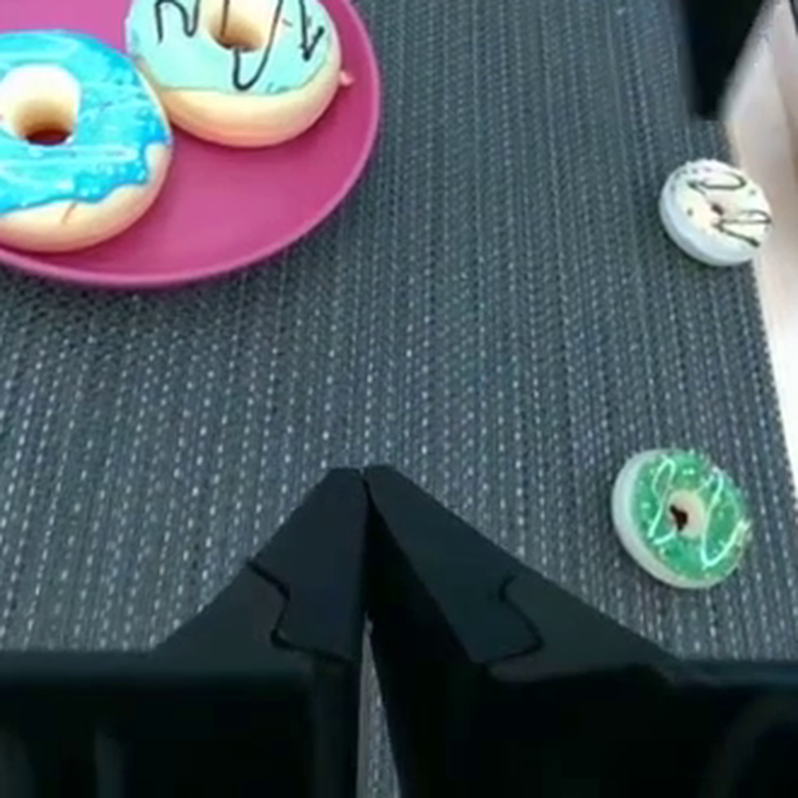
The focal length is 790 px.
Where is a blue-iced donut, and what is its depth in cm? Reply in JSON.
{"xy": [44, 119], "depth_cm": 27.4}
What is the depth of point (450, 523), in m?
0.085
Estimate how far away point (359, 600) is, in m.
0.070
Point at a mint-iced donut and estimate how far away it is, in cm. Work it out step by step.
Location: (680, 506)
Edge pixels: (620, 472), (738, 560)
Size in pixels = sqrt((738 - 620)^2 + (560 - 472)^2) = 147 px
Actual size ≈ 5.0 cm
Distance from the camera = focal length * actual size / size in pixels = 790 * 5.0 / 147 = 26.9 cm
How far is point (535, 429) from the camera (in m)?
0.294
